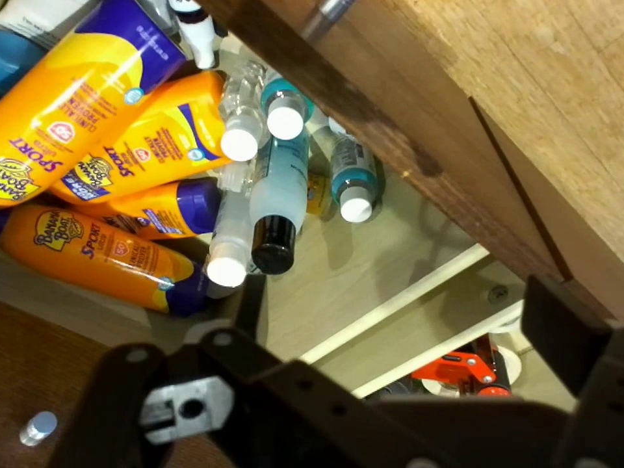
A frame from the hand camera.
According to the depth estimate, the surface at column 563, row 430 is 8 centimeters from the camera.
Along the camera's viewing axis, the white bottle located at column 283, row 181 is 32 centimeters out.
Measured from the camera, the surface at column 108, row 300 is 43 centimeters away.
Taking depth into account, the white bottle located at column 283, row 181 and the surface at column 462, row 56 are 93 centimeters apart.
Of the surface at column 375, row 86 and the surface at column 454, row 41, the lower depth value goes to the surface at column 375, row 86.
